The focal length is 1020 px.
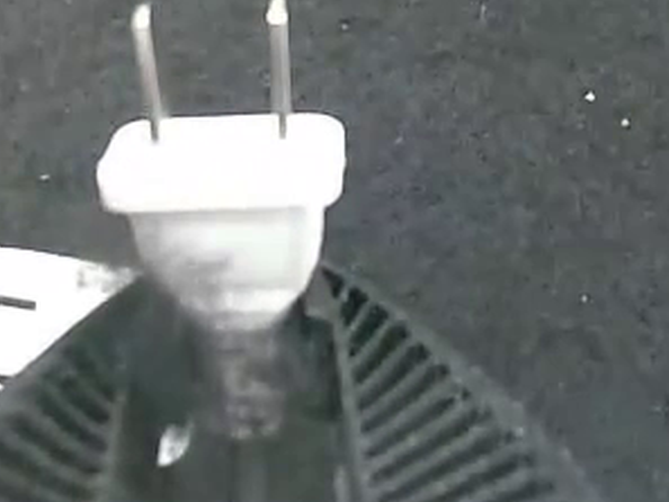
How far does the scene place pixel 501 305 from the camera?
0.655 ft

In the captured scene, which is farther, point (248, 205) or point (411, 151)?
point (411, 151)

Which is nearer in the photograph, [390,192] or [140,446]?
[140,446]

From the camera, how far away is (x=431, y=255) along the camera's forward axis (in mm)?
198

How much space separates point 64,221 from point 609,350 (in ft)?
0.351

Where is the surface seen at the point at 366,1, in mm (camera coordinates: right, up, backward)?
(6, 50, -203)

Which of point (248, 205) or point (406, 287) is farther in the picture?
point (406, 287)

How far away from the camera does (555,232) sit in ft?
0.673

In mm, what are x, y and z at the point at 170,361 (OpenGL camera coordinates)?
(-19, -13, -119)

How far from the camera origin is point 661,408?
20.4 cm

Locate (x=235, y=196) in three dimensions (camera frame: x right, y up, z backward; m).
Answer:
(-0.010, 0.005, -0.104)

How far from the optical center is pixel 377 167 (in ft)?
0.649

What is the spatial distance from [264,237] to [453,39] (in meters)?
0.110

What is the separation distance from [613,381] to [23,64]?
127 mm

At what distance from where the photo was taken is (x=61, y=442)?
9.9cm

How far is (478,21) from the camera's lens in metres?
0.208

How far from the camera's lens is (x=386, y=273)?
19.5 centimetres

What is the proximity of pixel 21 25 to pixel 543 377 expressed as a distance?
11.9 cm

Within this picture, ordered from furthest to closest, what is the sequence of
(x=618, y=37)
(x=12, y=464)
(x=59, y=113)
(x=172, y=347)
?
(x=618, y=37) > (x=59, y=113) > (x=172, y=347) > (x=12, y=464)

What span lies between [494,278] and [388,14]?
57mm

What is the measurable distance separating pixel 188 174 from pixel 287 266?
0.056 ft

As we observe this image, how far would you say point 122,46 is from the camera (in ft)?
0.621

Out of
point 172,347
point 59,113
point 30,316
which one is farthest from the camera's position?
point 59,113
